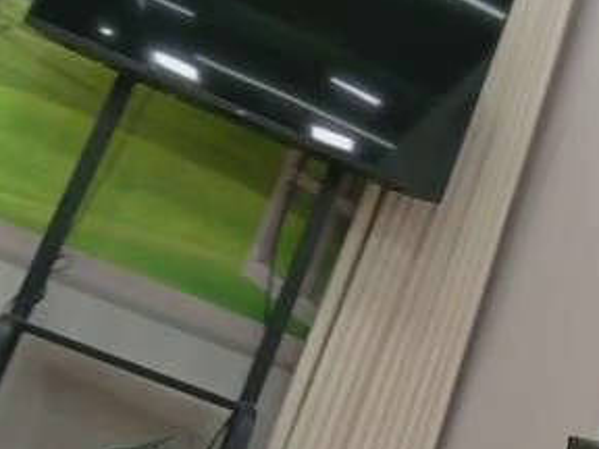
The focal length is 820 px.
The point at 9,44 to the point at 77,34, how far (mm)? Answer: 301
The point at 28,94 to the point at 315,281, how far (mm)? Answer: 804
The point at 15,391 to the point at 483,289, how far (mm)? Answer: 1138
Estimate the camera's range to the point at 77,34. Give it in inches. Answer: 68.5
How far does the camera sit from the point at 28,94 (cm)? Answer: 194.2
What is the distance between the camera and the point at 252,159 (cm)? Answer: 203.1
